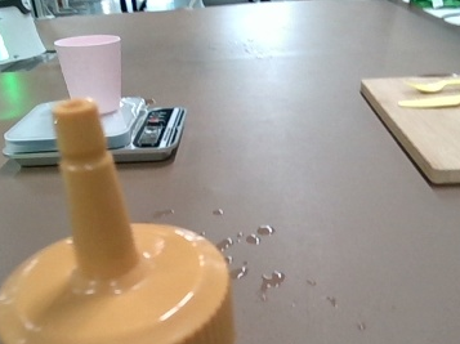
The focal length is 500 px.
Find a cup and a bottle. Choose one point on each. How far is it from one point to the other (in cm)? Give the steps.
Cup: pixel (89, 57), depth ≈ 56.1 cm
Bottle: pixel (115, 320), depth ≈ 9.3 cm
Offset across the image ≈ 24.4 cm
Depth offset = 56.1 − 9.3 = 46.8 cm
Straight-line distance = √(offset across the image² + depth offset²) = √(24.4² + 46.8²) = 52.8 cm
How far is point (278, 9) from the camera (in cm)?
151.8
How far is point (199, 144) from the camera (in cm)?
60.6
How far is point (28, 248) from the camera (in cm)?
42.6
